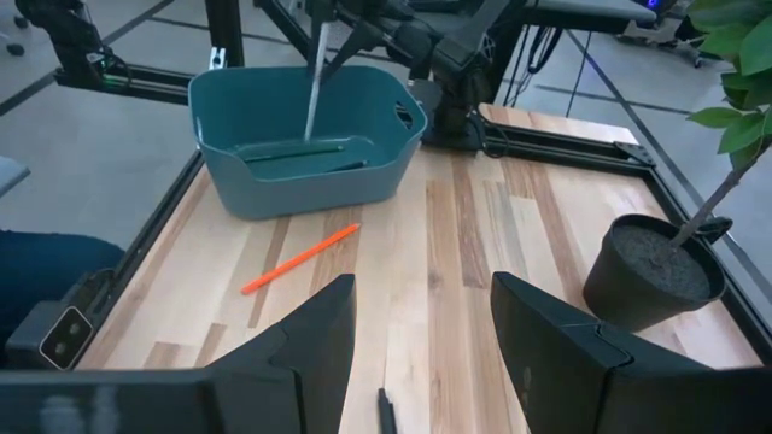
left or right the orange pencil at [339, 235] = left
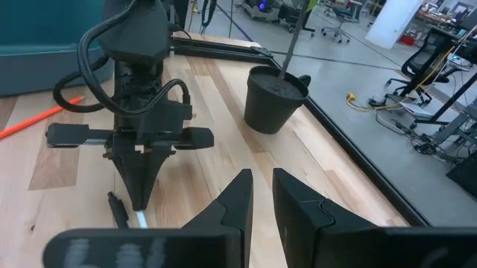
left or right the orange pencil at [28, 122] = left
